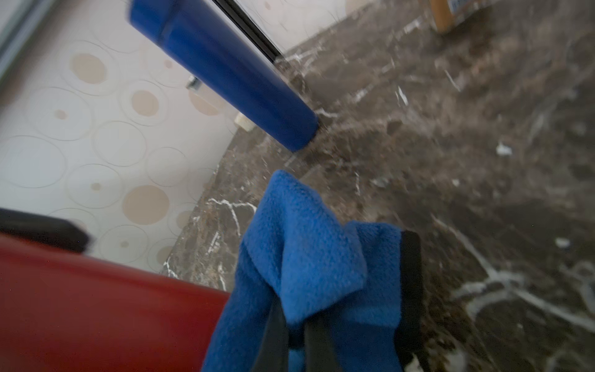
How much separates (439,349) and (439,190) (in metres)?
0.092

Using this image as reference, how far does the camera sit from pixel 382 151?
20.1cm

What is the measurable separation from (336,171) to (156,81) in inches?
21.82

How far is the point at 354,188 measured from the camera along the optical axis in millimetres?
205

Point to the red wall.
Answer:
(96, 306)

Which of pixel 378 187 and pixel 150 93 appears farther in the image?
pixel 150 93

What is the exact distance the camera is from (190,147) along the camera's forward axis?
23.75 inches

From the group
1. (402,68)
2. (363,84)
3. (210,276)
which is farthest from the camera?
(210,276)

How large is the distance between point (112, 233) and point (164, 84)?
1.273 ft

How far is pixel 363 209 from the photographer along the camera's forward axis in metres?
0.189

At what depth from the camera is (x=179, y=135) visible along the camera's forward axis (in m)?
0.583

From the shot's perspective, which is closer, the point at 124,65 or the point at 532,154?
the point at 532,154

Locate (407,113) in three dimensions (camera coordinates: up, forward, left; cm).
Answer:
(6.3, 19.7, -10.5)

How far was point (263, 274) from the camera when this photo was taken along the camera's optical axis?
82 millimetres

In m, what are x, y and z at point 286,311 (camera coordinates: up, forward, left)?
(-0.041, 0.072, 0.004)

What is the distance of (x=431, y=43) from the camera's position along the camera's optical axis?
21.4cm

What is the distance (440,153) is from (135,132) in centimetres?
64.6

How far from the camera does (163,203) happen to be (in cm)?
59.3
